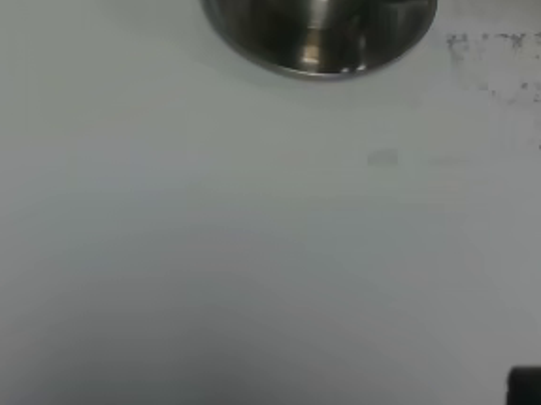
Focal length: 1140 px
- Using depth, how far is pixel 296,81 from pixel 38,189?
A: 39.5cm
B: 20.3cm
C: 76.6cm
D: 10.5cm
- D
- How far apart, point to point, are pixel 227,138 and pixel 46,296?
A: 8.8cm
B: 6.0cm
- A
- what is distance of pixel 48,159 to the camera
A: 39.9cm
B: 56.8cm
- A
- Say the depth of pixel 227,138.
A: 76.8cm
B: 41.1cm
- B
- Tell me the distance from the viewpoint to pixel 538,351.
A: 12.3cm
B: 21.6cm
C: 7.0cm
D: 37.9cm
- D
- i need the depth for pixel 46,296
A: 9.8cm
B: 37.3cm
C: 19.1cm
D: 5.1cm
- B
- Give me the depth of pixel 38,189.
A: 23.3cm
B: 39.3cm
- B
